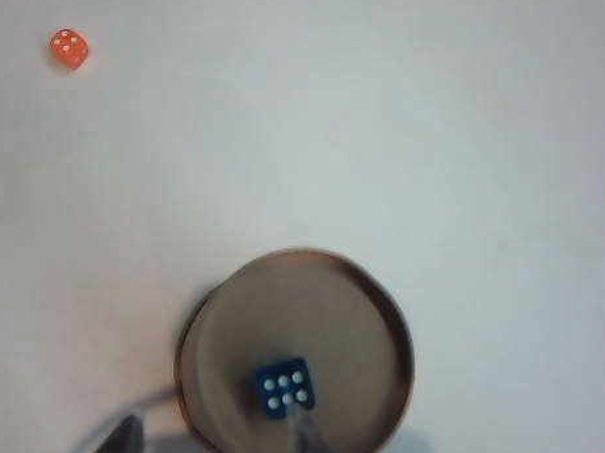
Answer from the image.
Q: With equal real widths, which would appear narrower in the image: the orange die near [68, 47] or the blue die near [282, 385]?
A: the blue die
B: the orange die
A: B: the orange die
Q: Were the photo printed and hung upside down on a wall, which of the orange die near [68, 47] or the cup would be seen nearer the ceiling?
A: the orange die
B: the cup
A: B: the cup
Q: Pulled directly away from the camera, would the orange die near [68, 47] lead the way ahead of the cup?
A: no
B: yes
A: B: yes
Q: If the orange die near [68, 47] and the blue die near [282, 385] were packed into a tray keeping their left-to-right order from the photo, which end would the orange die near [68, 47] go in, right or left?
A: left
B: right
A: A: left
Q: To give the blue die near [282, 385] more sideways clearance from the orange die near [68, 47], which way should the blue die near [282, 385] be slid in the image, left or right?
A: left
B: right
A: B: right
